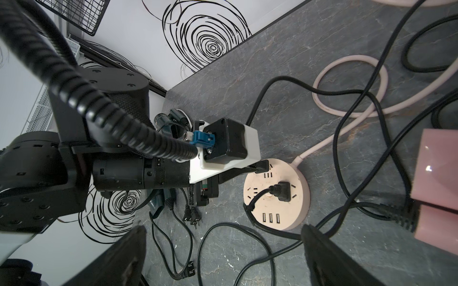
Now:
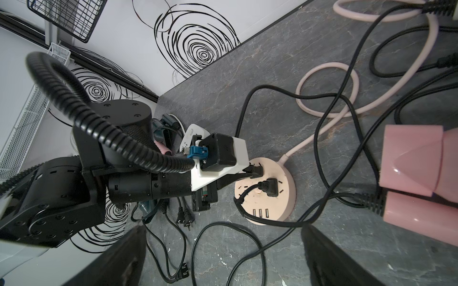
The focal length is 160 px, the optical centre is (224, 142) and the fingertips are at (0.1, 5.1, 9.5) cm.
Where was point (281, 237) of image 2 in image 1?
[293, 245]
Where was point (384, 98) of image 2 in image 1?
[419, 96]
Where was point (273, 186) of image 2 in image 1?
[285, 190]
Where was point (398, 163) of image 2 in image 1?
[436, 172]
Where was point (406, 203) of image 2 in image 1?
[444, 220]
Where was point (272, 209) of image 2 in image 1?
[283, 214]
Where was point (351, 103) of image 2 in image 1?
[378, 101]
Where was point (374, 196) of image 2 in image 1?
[403, 208]
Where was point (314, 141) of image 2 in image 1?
[333, 142]
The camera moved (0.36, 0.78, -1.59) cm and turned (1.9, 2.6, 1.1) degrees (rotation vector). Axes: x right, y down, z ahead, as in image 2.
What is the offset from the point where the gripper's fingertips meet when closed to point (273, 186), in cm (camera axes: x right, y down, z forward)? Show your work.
Same point in image 1: (285, 190)
Lens distortion: small
Corrected for the turn = (285, 190) rotated by (-1.9, -2.6, -1.1) degrees = (278, 194)
Shift in y = 194 - 186 = 8 px, too small to triangulate
Depth by eye ~ 25.8 cm
Right of the camera ~ 7.9 cm
Down from the camera ~ 6.6 cm
From the fingertips = (right, down, depth) - fingertips = (7.9, 6.6, 25.8) - (0.1, 5.1, 9.5) = (7.8, 1.5, 16.3) cm
Between the fingers? no
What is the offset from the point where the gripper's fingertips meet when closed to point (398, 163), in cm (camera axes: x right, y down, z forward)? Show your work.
Same point in image 1: (436, 172)
Lens distortion: small
Corrected for the turn = (436, 172) rotated by (-1.9, -2.6, -1.1) degrees = (419, 172)
Shift in x = 419 - 398 = 21 px
Pixels from centre = 419 - 224 = 195 px
Depth = (focal length * move right - pixels from centre * move ahead) / shift = (160 * 0.36 - 195 * (-1.59)) / 21 = (57.6 - (-310.05)) / 21 = 367.65 / 21 = 17.5 cm
Right of the camera ~ 19.2 cm
Down from the camera ~ 2.2 cm
From the fingertips = (right, down, depth) - fingertips = (19.2, 2.2, 17.5) - (0.1, 5.1, 9.5) = (19.1, -2.9, 8.0) cm
Between the fingers? no
